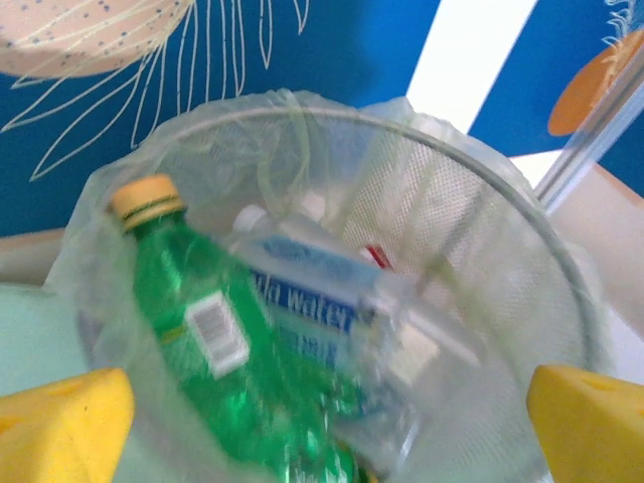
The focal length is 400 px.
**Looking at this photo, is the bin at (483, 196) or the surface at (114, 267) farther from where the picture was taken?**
The more distant is the bin at (483, 196).

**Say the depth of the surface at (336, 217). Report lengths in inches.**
13.6 inches or so.

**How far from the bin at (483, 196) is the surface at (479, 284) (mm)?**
approx 63 millimeters

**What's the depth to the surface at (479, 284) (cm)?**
Approximately 28.5 centimeters.

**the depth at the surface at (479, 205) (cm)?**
The depth is 28.5 centimeters.

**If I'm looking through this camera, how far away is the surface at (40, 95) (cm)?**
27.6 centimeters.

